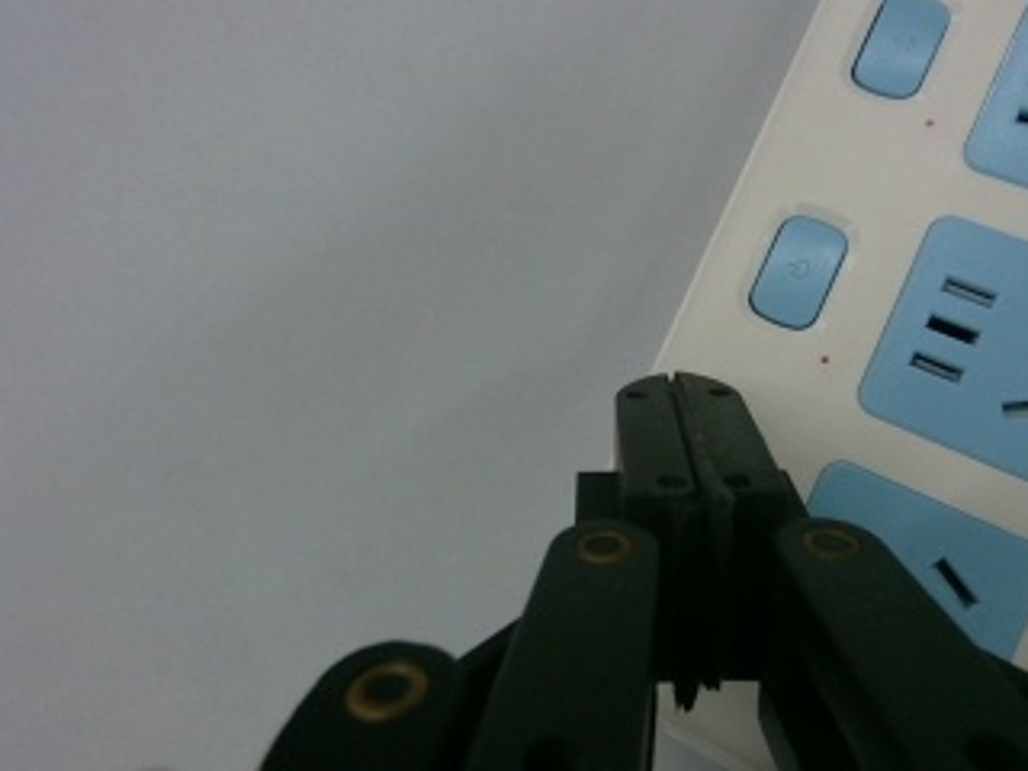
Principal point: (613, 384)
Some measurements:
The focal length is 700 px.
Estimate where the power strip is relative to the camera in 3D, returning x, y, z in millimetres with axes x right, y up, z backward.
54, 20, -109

